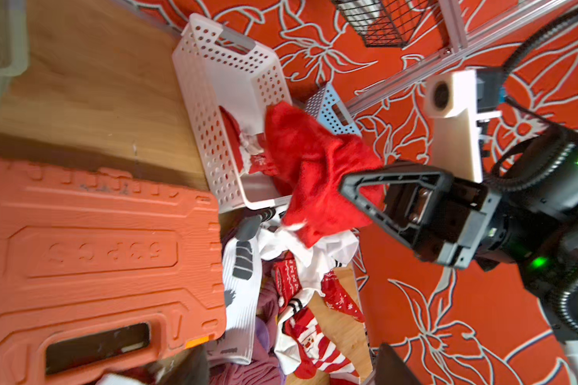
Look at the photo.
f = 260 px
Q1. Ignoring the half of the frame that the part of the white perforated plastic basket near 196,85 is missing from, which half remains to look at, left or right?
A1. left

Q2. Between the white perforated plastic basket near 196,85 and the image centre, which has the smaller pixel x-coordinate, the object or the centre?
A2. the object

